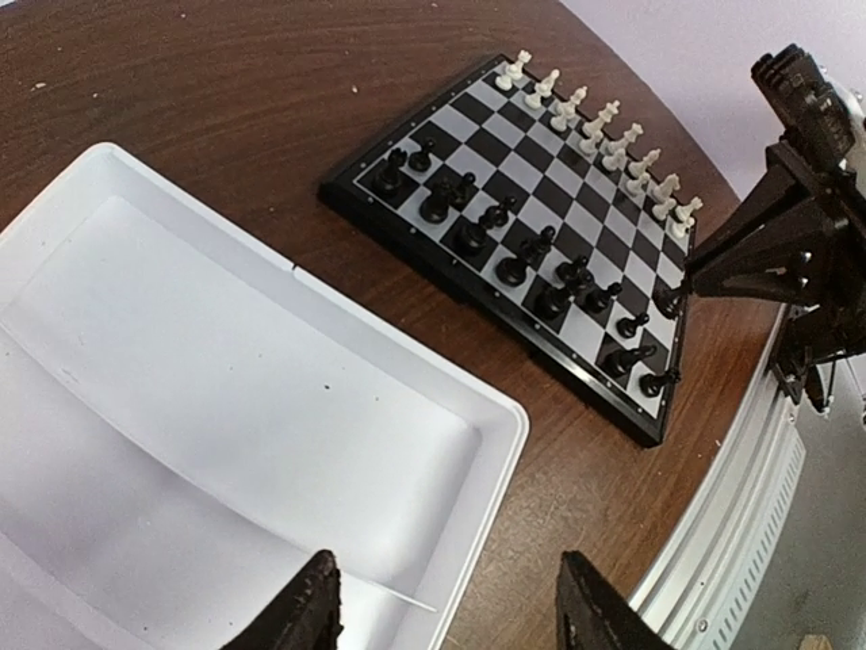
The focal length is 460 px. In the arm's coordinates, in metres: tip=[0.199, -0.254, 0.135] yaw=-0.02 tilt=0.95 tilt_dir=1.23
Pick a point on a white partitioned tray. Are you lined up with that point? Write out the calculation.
White partitioned tray: at (214, 420)
Spot straight below the gripper: (345, 557)
Offset right in the image ≈ -0.068 m
Offset up in the image ≈ 0.057 m
Image right, in the arm's axes = (cos(yaw), sin(yaw)) = (cos(-0.02), sin(-0.02)) = (1.000, -0.020)
Image up, in the arm's axes = (-sin(yaw), cos(yaw)) = (0.020, 1.000)
Move = offset right × image right + offset up × image up = -0.068 × (1.000, -0.020) + 0.057 × (0.020, 1.000) = (-0.067, 0.058) m
Goal = tip + move = (0.199, -0.254) + (-0.067, 0.058) = (0.132, -0.196) m
Distance to move = √((-0.067)² + 0.058²) = 0.089 m
Lined up (within 0.02 m)? 0.089 ≥ 0.02, so no
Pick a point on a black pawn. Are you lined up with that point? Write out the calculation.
Black pawn: at (627, 325)
Spot straight below the gripper: (345, 557)
Offset right in the image ≈ 0.180 m
Offset up in the image ≈ 0.150 m
Image right, in the arm's axes = (cos(yaw), sin(yaw)) = (cos(-0.02), sin(-0.02)) = (1.000, -0.020)
Image up, in the arm's axes = (-sin(yaw), cos(yaw)) = (0.020, 1.000)
Move = offset right × image right + offset up × image up = 0.180 × (1.000, -0.020) + 0.150 × (0.020, 1.000) = (0.183, 0.146) m
Goal = tip + move = (0.199, -0.254) + (0.183, 0.146) = (0.382, -0.108) m
Distance to move = √(0.183² + 0.146²) = 0.234 m
Lined up (within 0.02 m)? 0.234 ≥ 0.02, so no
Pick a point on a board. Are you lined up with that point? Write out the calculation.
Board: at (485, 132)
Spot straight below the gripper: (345, 557)
Offset right in the image ≈ 0.074 m
Offset up in the image ≈ 0.299 m
Image right, in the arm's axes = (cos(yaw), sin(yaw)) = (cos(-0.02), sin(-0.02)) = (1.000, -0.020)
Image up, in the arm's axes = (-sin(yaw), cos(yaw)) = (0.020, 1.000)
Move = offset right × image right + offset up × image up = 0.074 × (1.000, -0.020) + 0.299 × (0.020, 1.000) = (0.080, 0.298) m
Goal = tip + move = (0.199, -0.254) + (0.080, 0.298) = (0.279, 0.044) m
Distance to move = √(0.080² + 0.298²) = 0.309 m
Lined up (within 0.02 m)? 0.309 ≥ 0.02, so no
